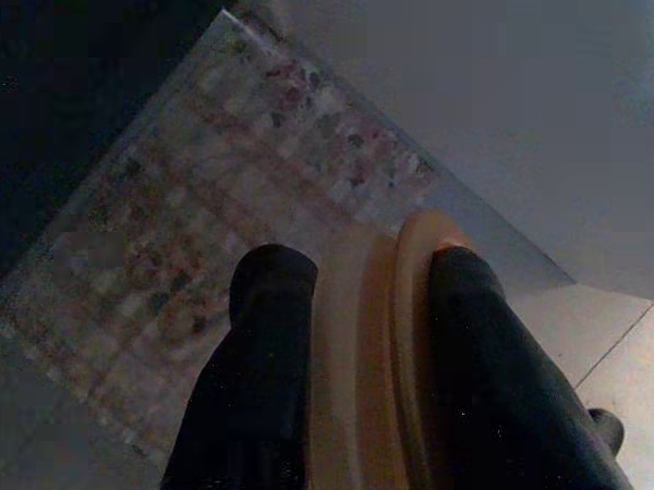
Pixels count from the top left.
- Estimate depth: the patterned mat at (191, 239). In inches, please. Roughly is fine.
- Maybe 27 inches.
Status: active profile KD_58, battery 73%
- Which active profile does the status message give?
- The active profile is KD_58.
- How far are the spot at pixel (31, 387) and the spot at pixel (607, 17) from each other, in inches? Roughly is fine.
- ~34 inches
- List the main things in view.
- There are two dark gripper fingers, a tan object with rounded edges, a floral-patterned mat, a plain grey surface and some pale tiles.
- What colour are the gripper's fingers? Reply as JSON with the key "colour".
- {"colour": "black"}
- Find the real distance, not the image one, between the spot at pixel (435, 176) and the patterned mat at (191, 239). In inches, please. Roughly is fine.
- I get 15 inches.
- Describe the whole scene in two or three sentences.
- This is a dim view looking past two dark gripper fingers, with a tan, rounded-edged object between them. Behind it is a patterned, floral-looking surface lying at an angle. A plain grey area fills the upper right, and pale tiles show at the lower right.
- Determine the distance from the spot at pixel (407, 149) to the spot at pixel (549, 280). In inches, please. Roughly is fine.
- Best guess: 12 inches.
